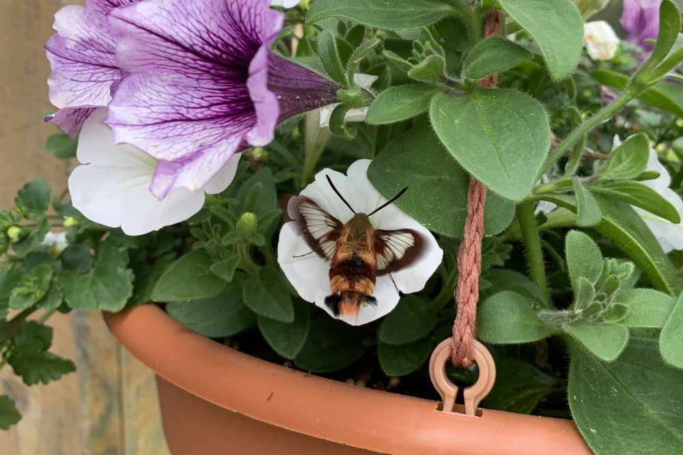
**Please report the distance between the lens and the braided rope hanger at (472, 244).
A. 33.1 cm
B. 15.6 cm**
A. 33.1 cm

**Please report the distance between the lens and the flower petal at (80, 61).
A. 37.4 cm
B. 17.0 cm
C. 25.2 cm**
A. 37.4 cm

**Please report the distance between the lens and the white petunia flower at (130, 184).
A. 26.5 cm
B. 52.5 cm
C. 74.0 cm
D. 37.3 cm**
D. 37.3 cm

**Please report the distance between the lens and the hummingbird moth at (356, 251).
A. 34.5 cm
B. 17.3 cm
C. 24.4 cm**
A. 34.5 cm

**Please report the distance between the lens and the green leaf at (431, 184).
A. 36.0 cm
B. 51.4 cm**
A. 36.0 cm

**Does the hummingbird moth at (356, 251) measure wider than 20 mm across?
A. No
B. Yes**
B. Yes

